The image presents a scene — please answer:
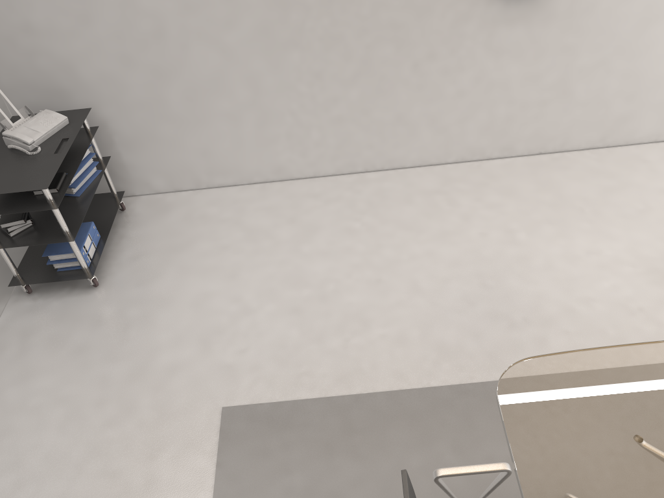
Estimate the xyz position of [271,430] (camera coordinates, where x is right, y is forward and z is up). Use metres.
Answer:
(-0.31, 2.98, -0.94)

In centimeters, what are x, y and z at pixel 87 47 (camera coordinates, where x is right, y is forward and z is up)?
(-165, 388, 136)

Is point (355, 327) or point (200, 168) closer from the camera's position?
point (355, 327)

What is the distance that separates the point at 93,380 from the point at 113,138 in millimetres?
1918

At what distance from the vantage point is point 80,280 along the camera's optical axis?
3.98 m

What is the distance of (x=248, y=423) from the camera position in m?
3.02

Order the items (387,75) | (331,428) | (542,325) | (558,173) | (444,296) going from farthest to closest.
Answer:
(558,173)
(387,75)
(444,296)
(542,325)
(331,428)

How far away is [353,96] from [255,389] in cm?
224

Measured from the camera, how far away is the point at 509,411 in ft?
7.02

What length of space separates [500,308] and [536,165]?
1.60 m

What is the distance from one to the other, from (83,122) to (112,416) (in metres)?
2.08

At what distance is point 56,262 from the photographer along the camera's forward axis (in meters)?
3.82

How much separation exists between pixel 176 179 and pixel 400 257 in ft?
6.45

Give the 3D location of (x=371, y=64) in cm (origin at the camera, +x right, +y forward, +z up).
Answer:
(28, 407, 131)

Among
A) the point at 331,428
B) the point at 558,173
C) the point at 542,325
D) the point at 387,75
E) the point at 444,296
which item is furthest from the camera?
the point at 558,173

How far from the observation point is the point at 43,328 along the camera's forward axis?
3.67 m

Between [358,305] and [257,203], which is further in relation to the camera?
[257,203]

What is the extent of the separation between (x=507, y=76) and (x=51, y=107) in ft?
10.9

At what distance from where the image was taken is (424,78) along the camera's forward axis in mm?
4165

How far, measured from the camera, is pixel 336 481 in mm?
2743

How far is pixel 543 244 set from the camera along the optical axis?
385cm

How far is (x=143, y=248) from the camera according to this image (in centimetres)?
419
